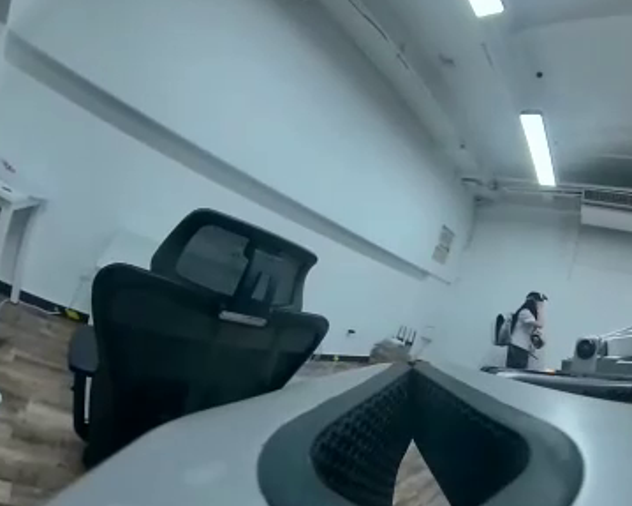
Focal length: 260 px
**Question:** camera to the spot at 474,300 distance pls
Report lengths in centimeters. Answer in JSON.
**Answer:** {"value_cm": 337.4}

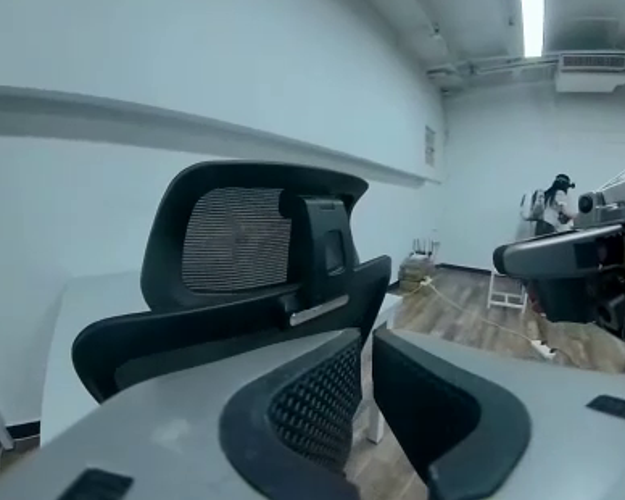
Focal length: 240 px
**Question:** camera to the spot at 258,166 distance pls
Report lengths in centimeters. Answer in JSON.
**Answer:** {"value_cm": 23.4}

